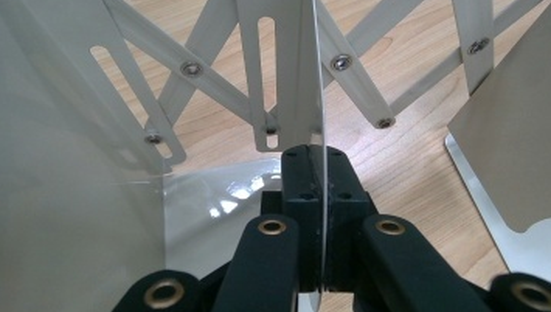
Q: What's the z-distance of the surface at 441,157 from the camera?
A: 9.3 inches
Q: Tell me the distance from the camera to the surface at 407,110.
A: 10.0 inches
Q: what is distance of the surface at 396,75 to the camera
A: 10.6 inches
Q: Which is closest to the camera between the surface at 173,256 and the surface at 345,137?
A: the surface at 173,256
